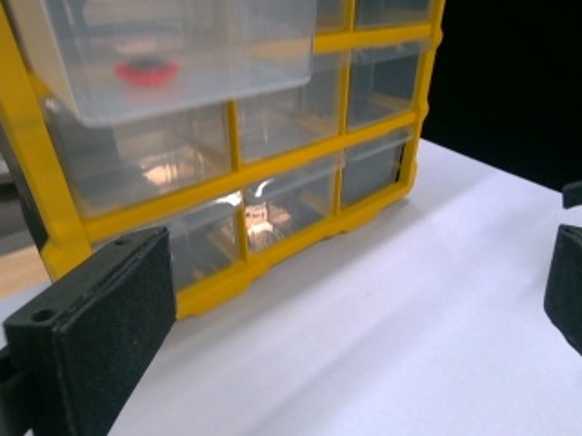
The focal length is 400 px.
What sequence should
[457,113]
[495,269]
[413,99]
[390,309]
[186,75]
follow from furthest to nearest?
[457,113] > [413,99] > [495,269] > [390,309] > [186,75]

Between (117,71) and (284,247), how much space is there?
0.880 ft

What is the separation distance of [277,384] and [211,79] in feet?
0.739

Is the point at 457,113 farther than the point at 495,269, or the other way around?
the point at 457,113

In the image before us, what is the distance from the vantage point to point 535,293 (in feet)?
1.232

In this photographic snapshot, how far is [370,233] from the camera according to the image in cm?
45.7

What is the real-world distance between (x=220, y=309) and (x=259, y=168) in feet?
0.434

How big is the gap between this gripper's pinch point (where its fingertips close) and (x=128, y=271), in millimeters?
60

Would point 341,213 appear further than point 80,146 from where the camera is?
Yes

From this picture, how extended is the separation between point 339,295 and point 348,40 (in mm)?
230

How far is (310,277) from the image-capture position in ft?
1.297

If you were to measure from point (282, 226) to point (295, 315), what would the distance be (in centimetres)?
9.1

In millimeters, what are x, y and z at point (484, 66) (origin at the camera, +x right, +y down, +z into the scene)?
(472, -370, 926)

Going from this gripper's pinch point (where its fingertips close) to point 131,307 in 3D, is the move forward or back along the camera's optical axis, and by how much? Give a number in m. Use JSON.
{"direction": "back", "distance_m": 0.035}

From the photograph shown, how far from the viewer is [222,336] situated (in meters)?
0.336

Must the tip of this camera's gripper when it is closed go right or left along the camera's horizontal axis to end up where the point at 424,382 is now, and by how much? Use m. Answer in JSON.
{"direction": "right", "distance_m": 0.086}

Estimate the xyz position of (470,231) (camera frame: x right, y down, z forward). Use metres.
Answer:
(0.215, 0.016, 0.460)

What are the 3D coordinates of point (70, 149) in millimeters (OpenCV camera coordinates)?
(-128, -40, 238)

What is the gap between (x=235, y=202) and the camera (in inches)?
12.86

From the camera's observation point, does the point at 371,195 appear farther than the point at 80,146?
Yes

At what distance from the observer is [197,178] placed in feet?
1.002

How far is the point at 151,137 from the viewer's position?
0.886 feet

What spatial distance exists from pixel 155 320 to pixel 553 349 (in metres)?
0.359

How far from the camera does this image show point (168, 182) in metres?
0.291

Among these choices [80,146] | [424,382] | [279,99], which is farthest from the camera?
[279,99]

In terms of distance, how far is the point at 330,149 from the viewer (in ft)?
1.246

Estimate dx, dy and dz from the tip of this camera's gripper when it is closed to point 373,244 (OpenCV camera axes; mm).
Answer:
(76, 22, 327)
